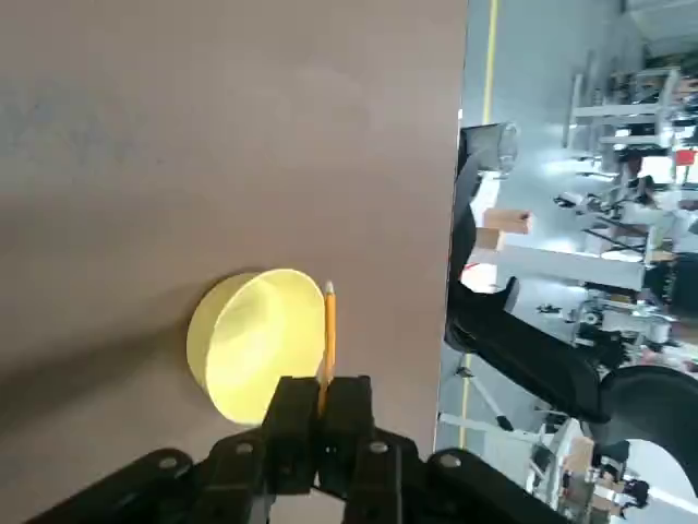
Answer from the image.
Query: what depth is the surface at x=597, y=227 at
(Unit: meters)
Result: ~4.94 meters
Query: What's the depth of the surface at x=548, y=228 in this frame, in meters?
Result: ~3.87 meters
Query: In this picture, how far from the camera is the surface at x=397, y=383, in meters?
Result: ~0.58 meters
